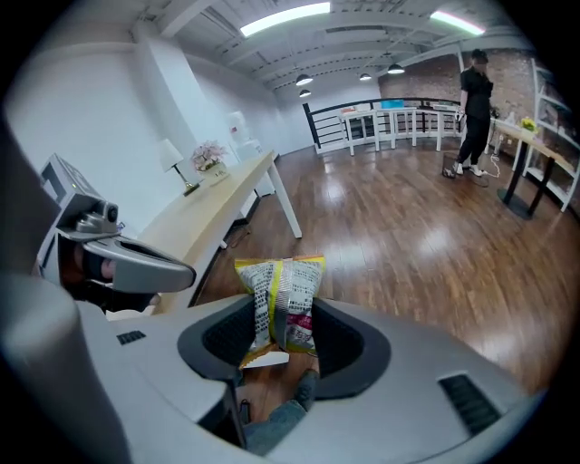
Tell me the distance from the viewpoint to point (390, 131). I need it in meters.
2.282 metres or so.
Along the viewing direction, how far away is point (326, 315)? I need it in meters.
I'd estimate 0.079 metres.
Tell me how far into the scene point (280, 112) sits, measured from the camera. I need it in meters.
It's 4.456 metres away.
Determine whether point (316, 239) is positioned farther from the camera than point (219, 170). (Y/N)
Y
